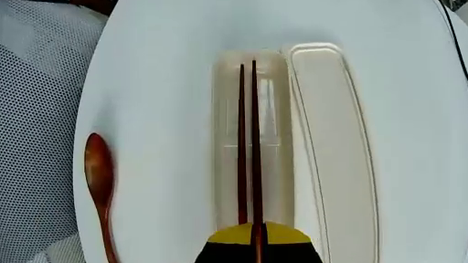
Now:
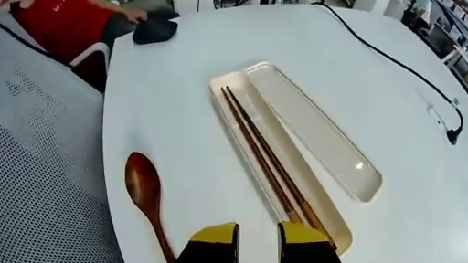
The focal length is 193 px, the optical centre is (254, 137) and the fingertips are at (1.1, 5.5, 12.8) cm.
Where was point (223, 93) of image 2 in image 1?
[240, 74]
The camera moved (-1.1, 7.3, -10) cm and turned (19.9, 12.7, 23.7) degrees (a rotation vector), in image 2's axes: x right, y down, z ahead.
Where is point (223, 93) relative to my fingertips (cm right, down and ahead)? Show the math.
Match in image 1: (240, 74)
Lens distortion: small
Without the rotation = (240, 74) rotated by (-19.9, -12.7, -23.7) degrees = (187, 160)
Shift in y = 160 − 93 = 67 px
Pixels from centre = 160 − 137 = 23 px
Depth = (focal length × move down − pixels from centre × move ahead) / shift = (193 × 7.3 − 23 × (-10)) / 67 = (1408.9 − (-230)) / 67 = 1638.9 / 67 = 24.5 cm
Right of the camera ≈ -4.1 cm
Down from the camera ≈ -5.7 cm
Offset = (right, down, depth) − fingertips = (-4.1, -5.7, 24.5) − (1.1, 5.5, 12.8) = (-5.2, -11.2, 11.7) cm
Between the fingers? no
